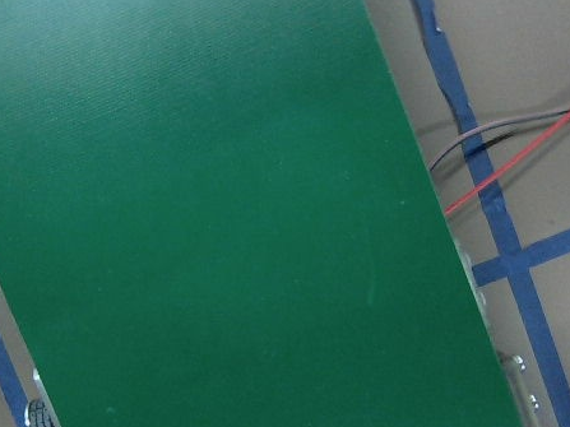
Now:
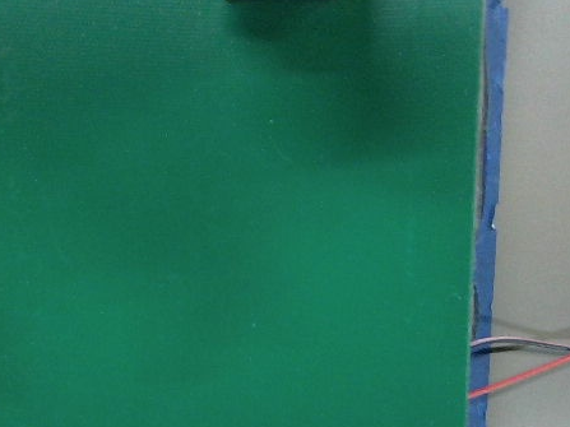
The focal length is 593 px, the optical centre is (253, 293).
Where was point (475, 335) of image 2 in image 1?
[463, 137]
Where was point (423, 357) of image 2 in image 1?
[366, 136]
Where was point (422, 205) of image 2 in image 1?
[309, 4]
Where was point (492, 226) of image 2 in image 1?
[438, 29]
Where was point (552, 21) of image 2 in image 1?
out of view
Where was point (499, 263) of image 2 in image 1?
[459, 60]
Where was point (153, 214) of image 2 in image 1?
[91, 106]
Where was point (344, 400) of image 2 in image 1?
[310, 202]
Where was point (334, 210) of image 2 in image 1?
[235, 41]
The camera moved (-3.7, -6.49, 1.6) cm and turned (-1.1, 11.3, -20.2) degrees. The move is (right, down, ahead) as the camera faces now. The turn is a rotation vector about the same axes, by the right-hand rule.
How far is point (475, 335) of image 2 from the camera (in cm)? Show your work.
Match in image 1: (463, 137)
Lens distortion: small
Without the rotation = (463, 137) rotated by (1.1, -11.3, 20.2) degrees = (381, 192)
Disparity in y = 192 - 335 = -143 px
Pixels from centre = 192 - 293 = -101 px
Depth = (focal length · move down - pixels from centre · move ahead) / disparity = (593 · (-6.49) - (-101) · 1.6) / (-143) = (-3848.57 - (-161.6)) / (-143) = -3686.97 / (-143) = 25.8 cm
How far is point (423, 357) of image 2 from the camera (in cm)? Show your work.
Match in image 1: (366, 136)
Lens distortion: small
Without the rotation = (366, 136) rotated by (1.1, -11.3, 20.2) degrees = (298, 156)
Disparity in y = 156 - 357 = -201 px
Pixels from centre = 156 - 293 = -137 px
Depth = (focal length · move down - pixels from centre · move ahead) / disparity = (593 · (-6.49) - (-137) · 1.6) / (-201) = (-3848.57 - (-219.2)) / (-201) = -3629.37 / (-201) = 18.1 cm
